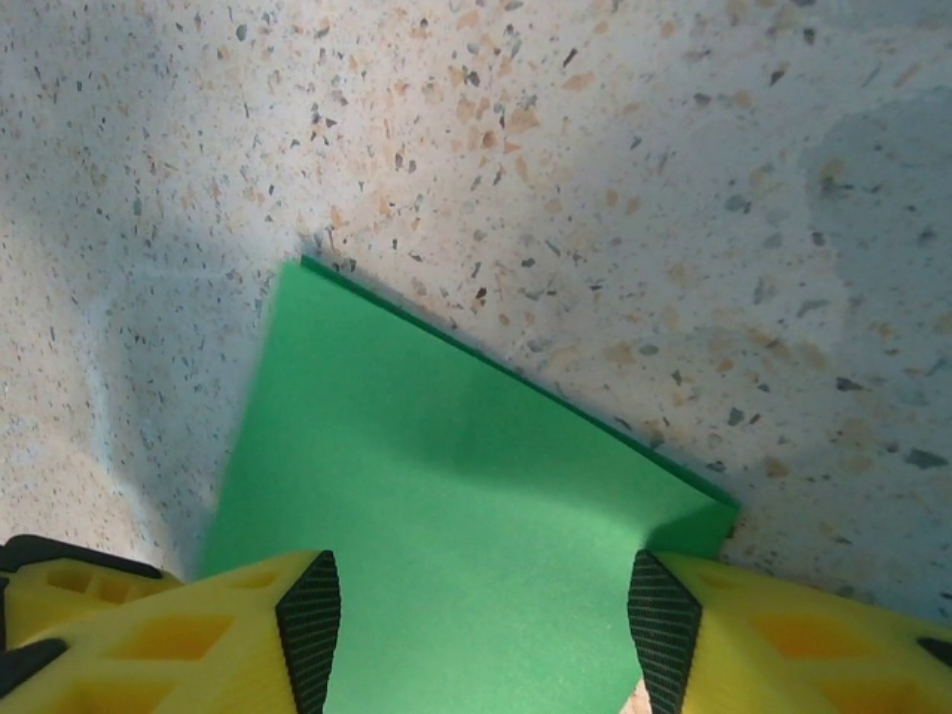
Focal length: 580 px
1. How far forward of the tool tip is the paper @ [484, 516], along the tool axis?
1.6 centimetres
